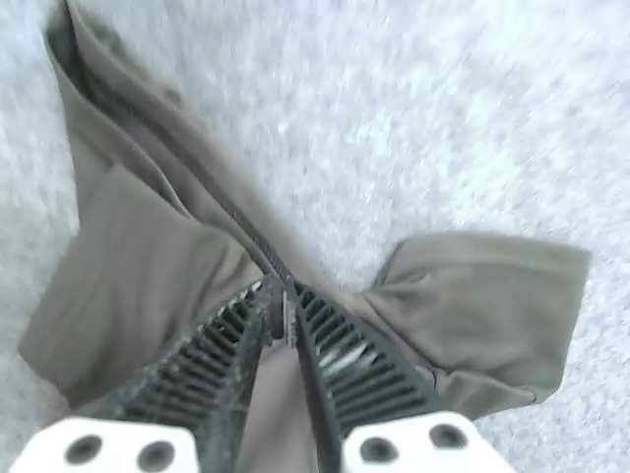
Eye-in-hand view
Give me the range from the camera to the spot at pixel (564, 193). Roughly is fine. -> About 24 cm.
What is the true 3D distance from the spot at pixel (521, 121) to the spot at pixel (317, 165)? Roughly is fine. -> About 11 cm.
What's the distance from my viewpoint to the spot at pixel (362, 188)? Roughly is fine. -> About 22 cm.
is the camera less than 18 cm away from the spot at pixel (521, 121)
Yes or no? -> No.
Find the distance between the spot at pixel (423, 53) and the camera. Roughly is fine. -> About 21 cm.
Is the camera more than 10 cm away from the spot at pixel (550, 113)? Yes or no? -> Yes.
